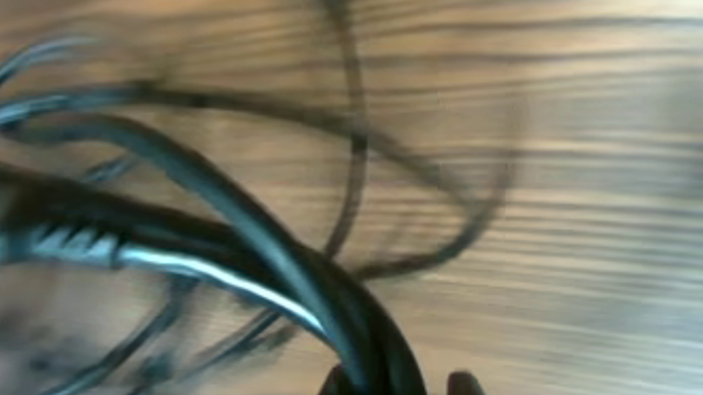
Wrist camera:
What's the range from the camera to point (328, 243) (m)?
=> Around 0.263 m.
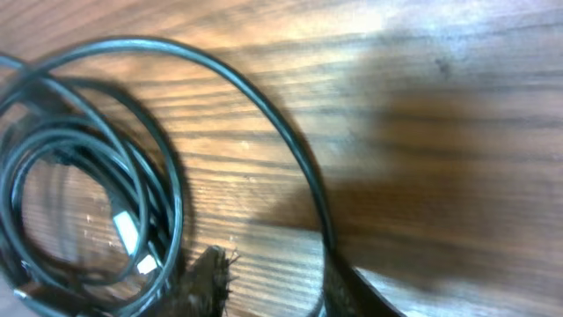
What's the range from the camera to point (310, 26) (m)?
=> Around 0.092 m.
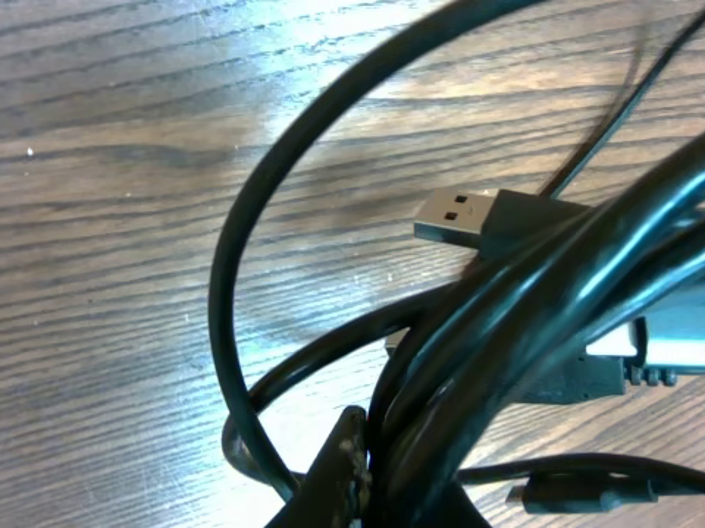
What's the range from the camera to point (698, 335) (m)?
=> Around 0.091 m.
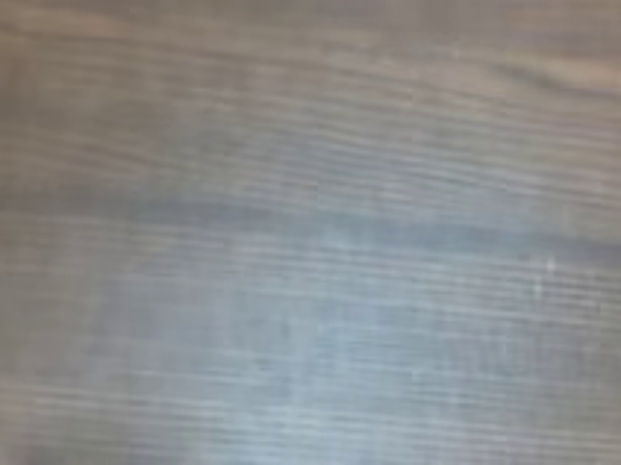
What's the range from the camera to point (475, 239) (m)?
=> Around 0.345 m.
